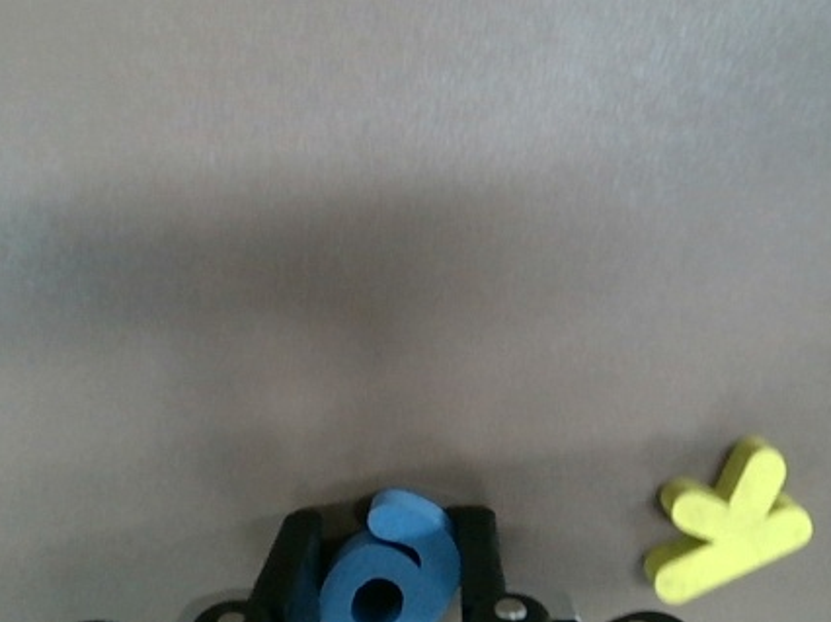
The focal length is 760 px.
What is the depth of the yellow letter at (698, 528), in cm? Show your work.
True size ~ 2.9 cm
Endpoints: (648, 552), (780, 490)
Size in pixels = sqrt((780 - 648)**2 + (552 - 490)**2) = 146 px
Distance = focal length * true size / size in pixels = 760 * 2.9 / 146 = 15.1 cm
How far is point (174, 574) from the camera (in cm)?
15.7
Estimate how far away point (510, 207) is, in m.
0.15
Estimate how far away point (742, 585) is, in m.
0.16
